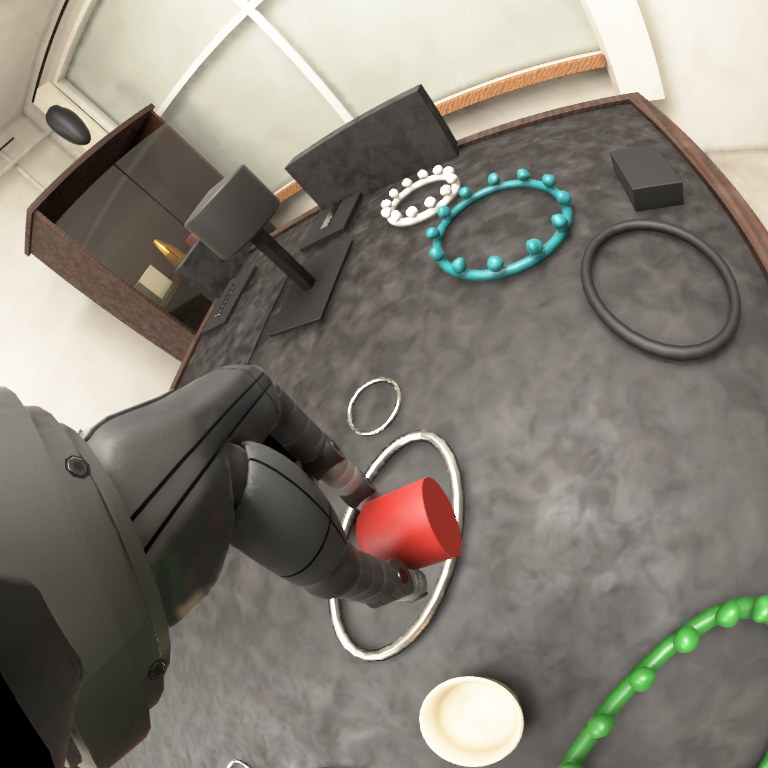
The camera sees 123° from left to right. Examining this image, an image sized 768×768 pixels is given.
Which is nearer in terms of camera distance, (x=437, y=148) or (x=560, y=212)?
(x=560, y=212)

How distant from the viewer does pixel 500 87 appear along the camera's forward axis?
1212 millimetres

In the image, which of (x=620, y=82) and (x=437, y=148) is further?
(x=620, y=82)

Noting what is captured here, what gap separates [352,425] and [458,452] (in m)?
0.178

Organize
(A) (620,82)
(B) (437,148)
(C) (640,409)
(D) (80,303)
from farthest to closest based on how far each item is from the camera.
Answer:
(D) (80,303), (A) (620,82), (B) (437,148), (C) (640,409)

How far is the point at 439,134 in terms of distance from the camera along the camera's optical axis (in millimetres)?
763

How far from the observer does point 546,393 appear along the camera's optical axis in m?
0.387

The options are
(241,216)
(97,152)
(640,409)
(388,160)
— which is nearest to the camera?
(640,409)

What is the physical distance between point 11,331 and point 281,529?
3.143 m

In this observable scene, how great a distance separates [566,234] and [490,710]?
624 millimetres

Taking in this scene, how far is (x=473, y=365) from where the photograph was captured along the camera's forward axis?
467 millimetres

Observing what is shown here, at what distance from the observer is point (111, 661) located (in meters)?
0.022

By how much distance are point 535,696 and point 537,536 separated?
0.555ft

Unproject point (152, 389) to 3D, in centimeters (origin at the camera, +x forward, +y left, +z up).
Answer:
(260.2, 197.3, -4.7)

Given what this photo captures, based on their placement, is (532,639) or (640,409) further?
(640,409)

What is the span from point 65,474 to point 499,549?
37.5 cm

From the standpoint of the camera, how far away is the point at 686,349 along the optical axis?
28.7 cm

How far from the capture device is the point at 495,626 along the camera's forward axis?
0.943ft

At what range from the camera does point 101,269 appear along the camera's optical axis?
1281 mm

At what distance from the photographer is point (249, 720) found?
1.137ft

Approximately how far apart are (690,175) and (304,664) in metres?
0.973

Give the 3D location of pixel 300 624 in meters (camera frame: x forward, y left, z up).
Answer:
(0.405, 0.115, -0.331)

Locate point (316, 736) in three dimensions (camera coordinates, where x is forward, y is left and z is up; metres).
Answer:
(0.295, 0.088, -0.457)
